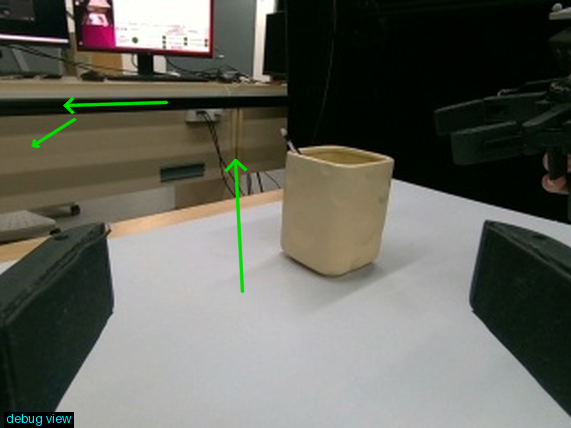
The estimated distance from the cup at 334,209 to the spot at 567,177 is 19.4 centimeters.
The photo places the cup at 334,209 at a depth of 34.3 centimeters.
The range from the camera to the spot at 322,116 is 140.4 centimeters.
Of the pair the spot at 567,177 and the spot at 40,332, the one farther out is the spot at 567,177.
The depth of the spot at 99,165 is 137.2 centimeters.
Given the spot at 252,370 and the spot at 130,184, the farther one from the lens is the spot at 130,184.
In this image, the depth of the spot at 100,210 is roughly 210.8 centimeters.
